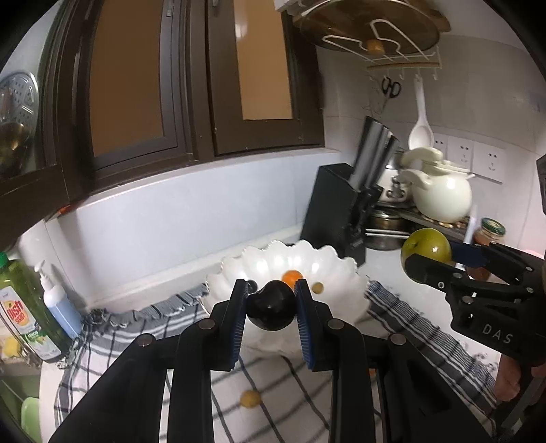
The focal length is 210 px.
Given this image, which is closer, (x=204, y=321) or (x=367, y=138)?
(x=204, y=321)

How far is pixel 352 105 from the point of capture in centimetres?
53.0

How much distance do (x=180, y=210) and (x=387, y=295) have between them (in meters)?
0.456

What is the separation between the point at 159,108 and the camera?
41.2 centimetres

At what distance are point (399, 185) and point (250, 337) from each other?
48.0 cm

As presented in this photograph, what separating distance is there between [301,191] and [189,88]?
0.390m

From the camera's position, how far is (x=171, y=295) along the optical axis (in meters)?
0.414

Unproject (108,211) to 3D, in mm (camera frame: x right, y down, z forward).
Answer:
(-307, -39, 309)

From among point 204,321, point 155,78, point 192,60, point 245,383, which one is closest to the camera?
point 204,321

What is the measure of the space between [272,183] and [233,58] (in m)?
0.346

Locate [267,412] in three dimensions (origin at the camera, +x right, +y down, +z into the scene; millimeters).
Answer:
(-4, 236, 198)

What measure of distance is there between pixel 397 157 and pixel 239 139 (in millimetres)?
396

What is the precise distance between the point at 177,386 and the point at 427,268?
0.157 m

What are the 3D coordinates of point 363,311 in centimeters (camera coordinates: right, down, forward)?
(13.5, 11.5, 26.7)

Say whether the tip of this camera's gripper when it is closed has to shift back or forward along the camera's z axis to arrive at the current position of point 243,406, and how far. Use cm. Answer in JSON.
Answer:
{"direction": "forward", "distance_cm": 7.6}

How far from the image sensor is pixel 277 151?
0.531 meters

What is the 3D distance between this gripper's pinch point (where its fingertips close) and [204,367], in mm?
77

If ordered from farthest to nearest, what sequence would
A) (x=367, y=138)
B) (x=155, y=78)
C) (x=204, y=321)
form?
1. (x=155, y=78)
2. (x=367, y=138)
3. (x=204, y=321)

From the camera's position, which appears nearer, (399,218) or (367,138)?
(367,138)

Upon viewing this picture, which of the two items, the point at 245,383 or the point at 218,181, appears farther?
the point at 218,181

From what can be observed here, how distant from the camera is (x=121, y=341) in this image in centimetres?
28.7

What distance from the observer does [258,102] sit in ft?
1.569

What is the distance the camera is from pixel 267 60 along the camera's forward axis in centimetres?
44.4

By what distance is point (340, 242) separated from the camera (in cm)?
42.0

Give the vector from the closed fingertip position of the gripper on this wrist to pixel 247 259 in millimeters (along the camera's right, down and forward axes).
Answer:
(-50, 25, 313)

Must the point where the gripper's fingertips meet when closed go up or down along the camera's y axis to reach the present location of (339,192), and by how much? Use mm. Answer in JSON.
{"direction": "up", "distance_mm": 110}

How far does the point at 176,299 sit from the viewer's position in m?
0.402
